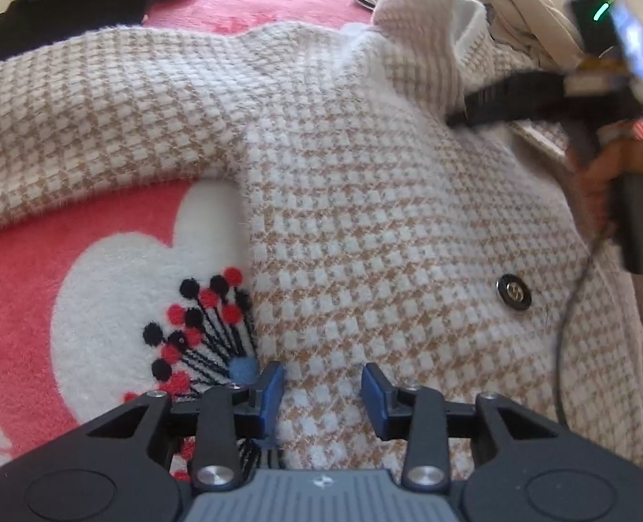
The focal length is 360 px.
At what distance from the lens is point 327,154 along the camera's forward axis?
0.710ft

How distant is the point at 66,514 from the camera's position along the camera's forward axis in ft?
0.120

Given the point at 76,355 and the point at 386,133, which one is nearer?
the point at 76,355

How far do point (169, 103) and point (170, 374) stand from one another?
6.62 inches

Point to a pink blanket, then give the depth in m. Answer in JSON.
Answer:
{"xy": [31, 296], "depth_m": 0.150}

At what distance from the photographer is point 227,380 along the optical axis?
165 millimetres

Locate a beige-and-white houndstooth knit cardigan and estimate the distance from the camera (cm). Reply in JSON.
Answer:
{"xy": [390, 200], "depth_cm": 20.2}

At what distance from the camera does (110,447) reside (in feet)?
0.193

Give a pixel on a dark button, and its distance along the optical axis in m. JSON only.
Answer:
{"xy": [513, 292], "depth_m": 0.201}

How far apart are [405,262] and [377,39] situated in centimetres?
22.2

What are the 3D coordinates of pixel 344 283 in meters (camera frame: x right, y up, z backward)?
(0.011, -0.011, -0.170)

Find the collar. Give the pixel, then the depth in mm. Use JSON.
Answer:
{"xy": [438, 23], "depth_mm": 252}

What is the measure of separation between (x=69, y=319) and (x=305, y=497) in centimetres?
16.5

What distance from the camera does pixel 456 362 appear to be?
6.20 inches

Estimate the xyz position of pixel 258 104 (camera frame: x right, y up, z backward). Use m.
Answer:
(-0.043, 0.109, -0.227)

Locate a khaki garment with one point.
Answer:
[524,9]

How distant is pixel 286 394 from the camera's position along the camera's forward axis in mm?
142

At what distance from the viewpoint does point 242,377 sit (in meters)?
0.167

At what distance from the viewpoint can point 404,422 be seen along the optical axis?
93mm

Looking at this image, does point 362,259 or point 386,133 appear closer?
point 362,259

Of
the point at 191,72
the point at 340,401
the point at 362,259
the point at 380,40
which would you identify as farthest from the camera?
the point at 380,40

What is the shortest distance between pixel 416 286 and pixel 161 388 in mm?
136
